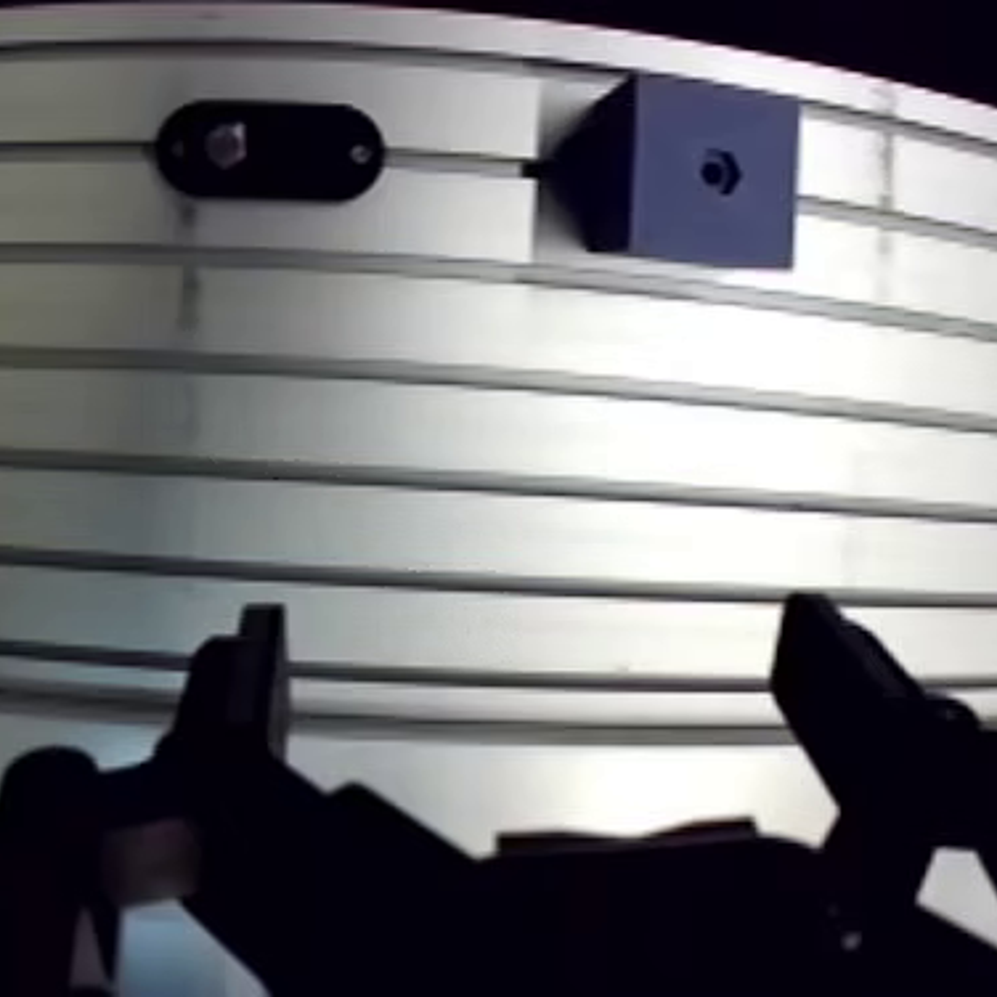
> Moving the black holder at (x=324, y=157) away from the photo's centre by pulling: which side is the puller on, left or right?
Left
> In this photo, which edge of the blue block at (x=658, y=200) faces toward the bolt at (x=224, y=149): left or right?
Left
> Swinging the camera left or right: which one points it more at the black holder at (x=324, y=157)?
Left
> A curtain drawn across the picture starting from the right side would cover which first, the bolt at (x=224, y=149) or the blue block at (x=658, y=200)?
The blue block
